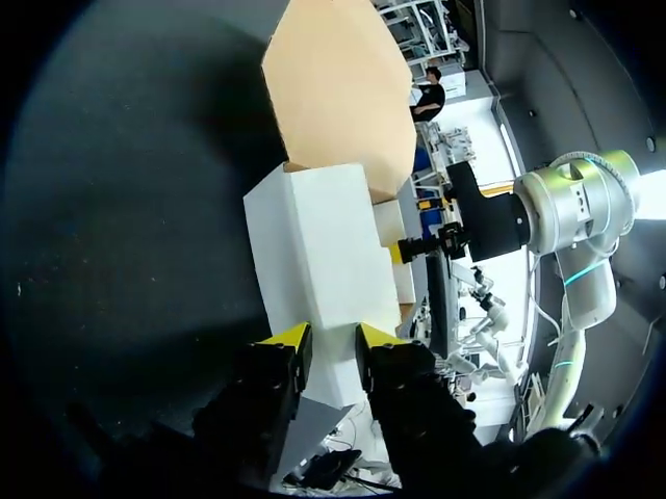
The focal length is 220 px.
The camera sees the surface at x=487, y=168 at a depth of 361.8 cm.
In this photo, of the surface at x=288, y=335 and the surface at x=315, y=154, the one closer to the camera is the surface at x=288, y=335.
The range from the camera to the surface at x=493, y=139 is 345.0 cm.
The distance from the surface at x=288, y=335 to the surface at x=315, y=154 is 10.2 cm.
